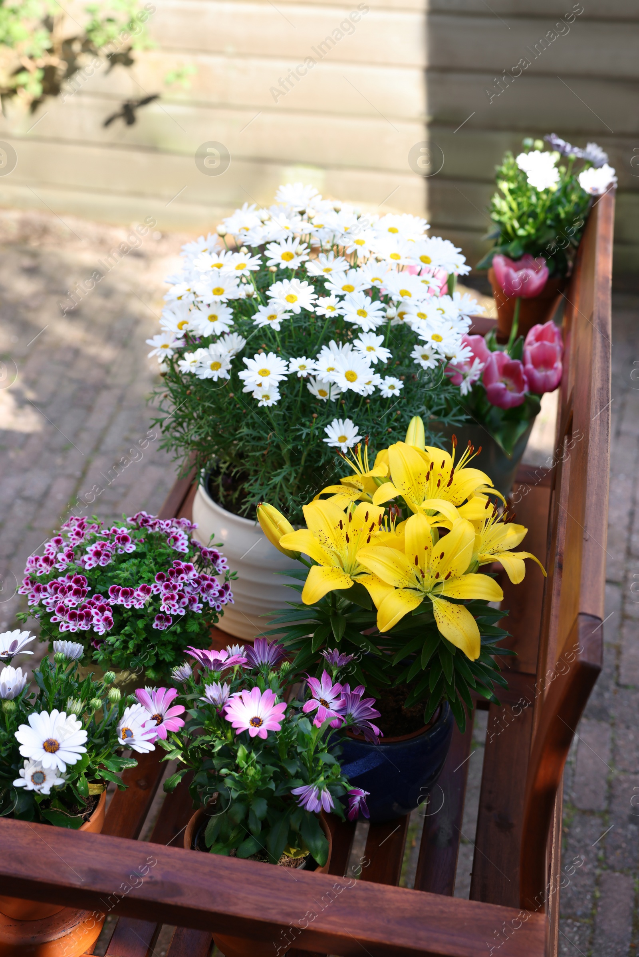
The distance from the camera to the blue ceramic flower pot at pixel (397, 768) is 1.49m.
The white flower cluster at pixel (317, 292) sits 1.79m from the camera.
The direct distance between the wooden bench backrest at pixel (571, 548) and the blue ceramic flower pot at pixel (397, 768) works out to 0.33m.
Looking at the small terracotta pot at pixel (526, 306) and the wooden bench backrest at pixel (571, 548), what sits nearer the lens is the wooden bench backrest.
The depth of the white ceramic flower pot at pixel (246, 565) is 1.73m.
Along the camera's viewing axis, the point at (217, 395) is 1.72m out.
